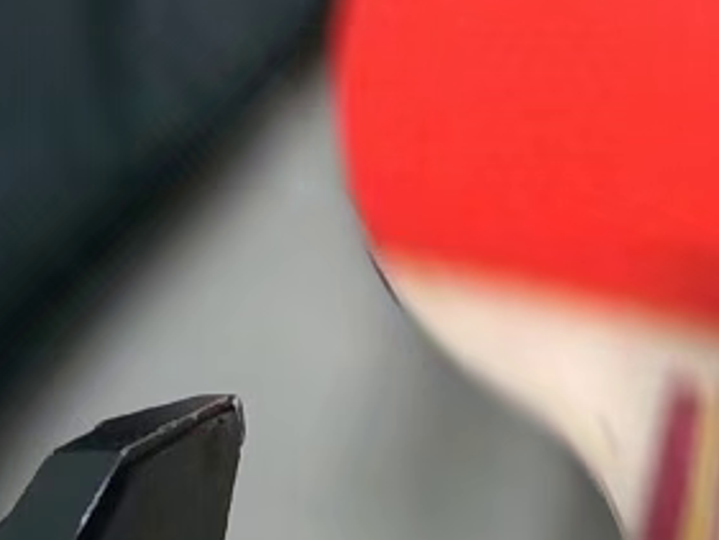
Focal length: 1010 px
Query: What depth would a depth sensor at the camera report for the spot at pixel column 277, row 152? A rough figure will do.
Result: Estimated at 16 cm.
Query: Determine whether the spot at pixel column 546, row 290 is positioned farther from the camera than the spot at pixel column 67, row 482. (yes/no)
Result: Yes.
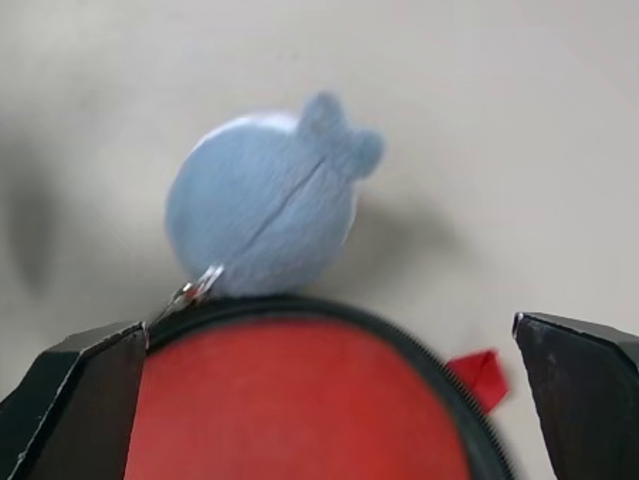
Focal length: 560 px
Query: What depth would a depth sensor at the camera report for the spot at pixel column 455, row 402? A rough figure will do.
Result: Estimated at 21 cm.
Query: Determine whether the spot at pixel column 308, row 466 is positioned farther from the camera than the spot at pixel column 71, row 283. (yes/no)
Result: No.
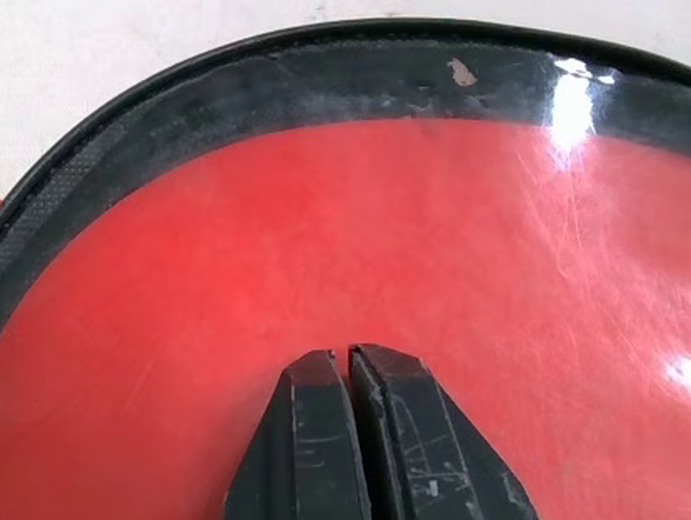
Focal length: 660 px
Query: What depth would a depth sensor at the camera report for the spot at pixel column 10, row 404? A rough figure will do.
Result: Estimated at 9 cm.
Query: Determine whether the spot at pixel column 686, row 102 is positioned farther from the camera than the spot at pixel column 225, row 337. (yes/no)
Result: Yes.
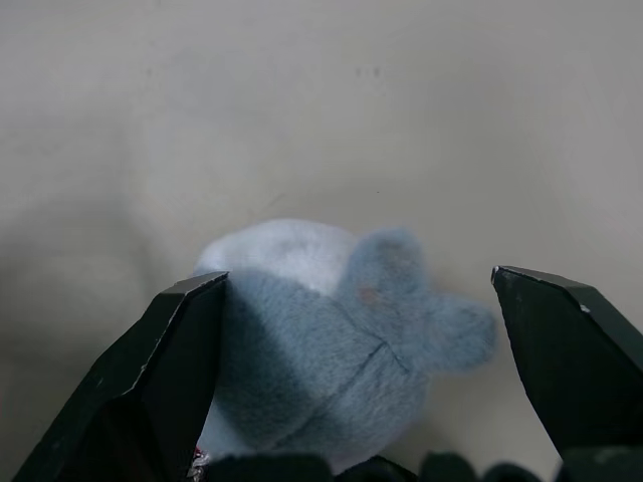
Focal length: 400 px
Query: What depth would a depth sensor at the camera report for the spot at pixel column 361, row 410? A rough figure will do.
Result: Estimated at 8 cm.
